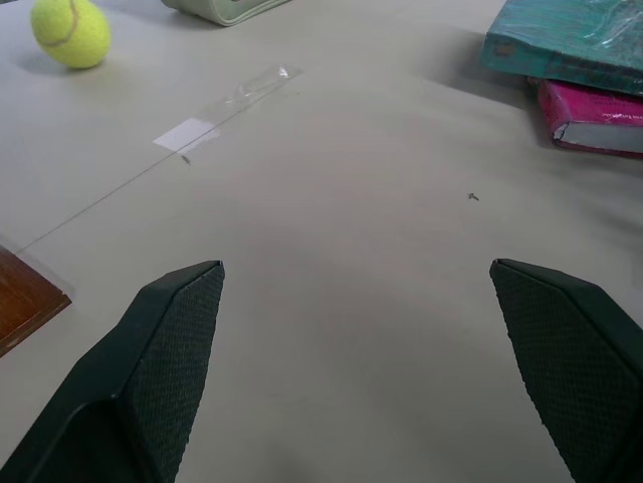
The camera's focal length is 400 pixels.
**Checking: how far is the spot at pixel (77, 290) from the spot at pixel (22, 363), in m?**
0.041 m.

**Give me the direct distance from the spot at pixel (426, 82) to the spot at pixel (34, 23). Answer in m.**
0.339 m.

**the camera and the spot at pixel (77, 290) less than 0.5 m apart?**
Yep.

